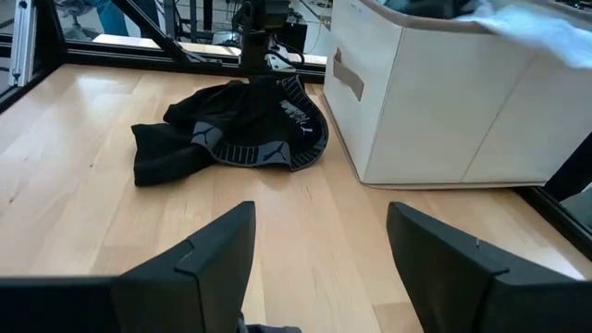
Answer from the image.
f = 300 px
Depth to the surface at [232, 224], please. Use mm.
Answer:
83 mm
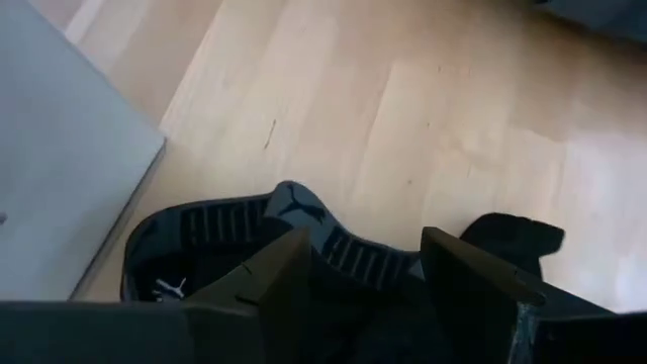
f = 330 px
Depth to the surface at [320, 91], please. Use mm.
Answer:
246 mm
